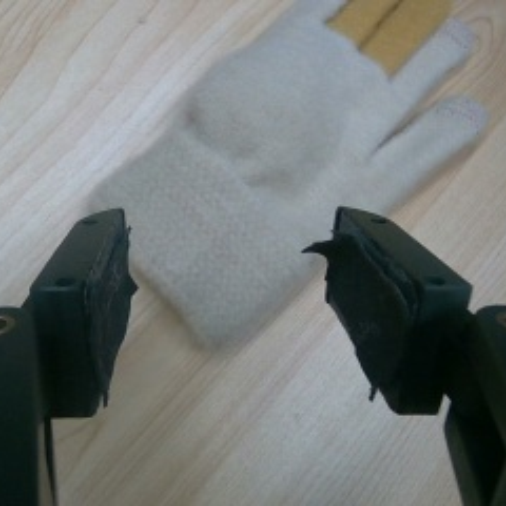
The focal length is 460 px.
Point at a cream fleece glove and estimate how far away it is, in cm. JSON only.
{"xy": [283, 148], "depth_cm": 17.0}
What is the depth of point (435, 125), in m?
0.197
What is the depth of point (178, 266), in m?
0.160
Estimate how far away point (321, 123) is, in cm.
17.9
